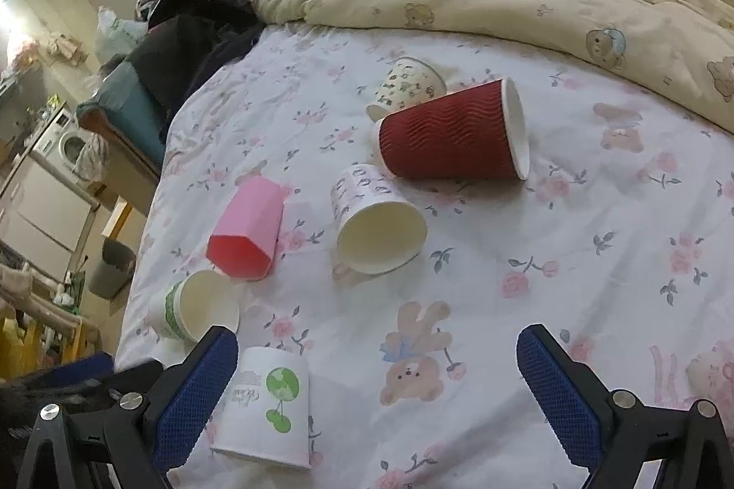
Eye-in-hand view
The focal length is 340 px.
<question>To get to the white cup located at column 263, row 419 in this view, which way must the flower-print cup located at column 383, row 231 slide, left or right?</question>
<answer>left</answer>
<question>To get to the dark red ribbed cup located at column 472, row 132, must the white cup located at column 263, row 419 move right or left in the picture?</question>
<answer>right</answer>
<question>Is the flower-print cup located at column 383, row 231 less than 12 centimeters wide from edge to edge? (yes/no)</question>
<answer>yes</answer>
